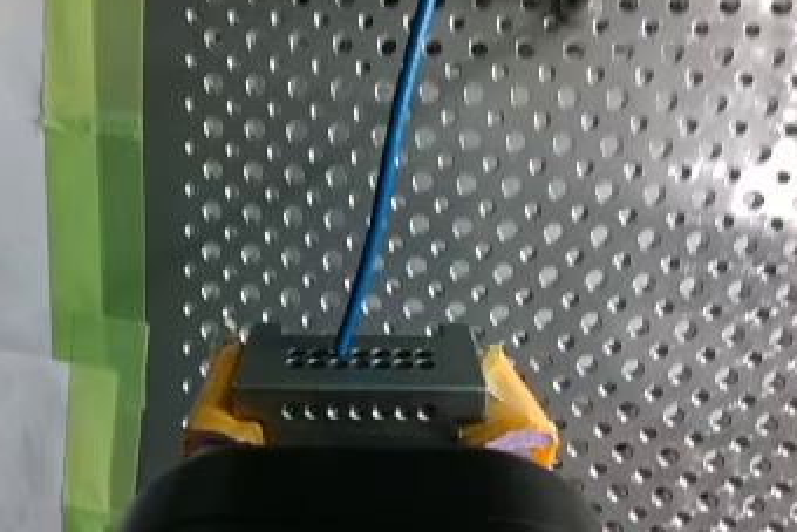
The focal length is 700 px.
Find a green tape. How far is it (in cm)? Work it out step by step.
Pixel: (92, 85)
Opposite edges: (49, 251), (140, 249)
Span in the image = sqrt((140 - 49)**2 + (251 - 249)**2) = 91 px
Actual span ~ 4.8 cm
Distance = focal length * actual span / span in the image = 700 * 4.8 / 91 = 36.9 cm
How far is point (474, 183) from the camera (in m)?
0.32
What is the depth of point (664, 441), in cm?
32.5
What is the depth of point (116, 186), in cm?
34.4
